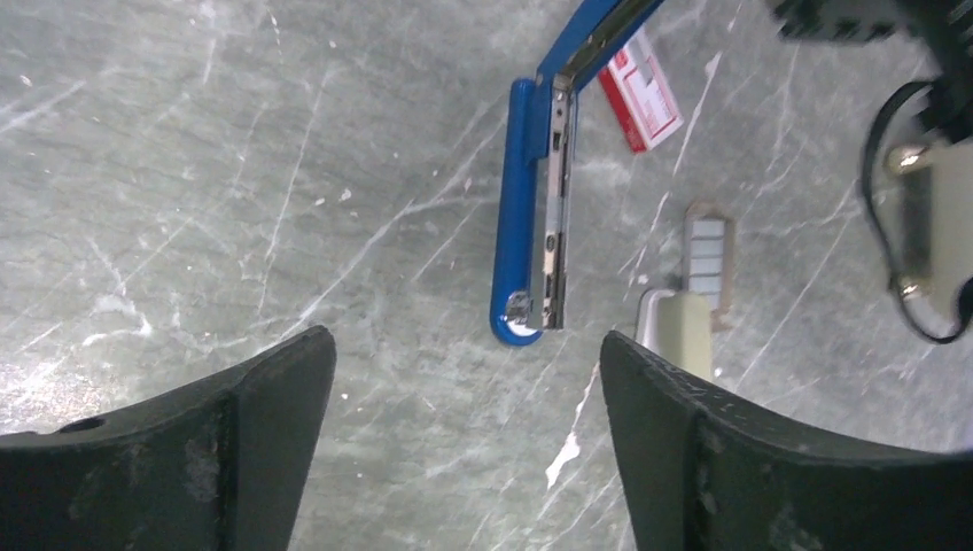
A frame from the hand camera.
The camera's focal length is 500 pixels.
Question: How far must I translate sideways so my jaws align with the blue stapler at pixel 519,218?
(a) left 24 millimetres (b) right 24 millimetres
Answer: (b) right 24 millimetres

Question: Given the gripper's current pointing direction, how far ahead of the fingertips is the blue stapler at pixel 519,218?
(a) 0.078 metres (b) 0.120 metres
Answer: (b) 0.120 metres

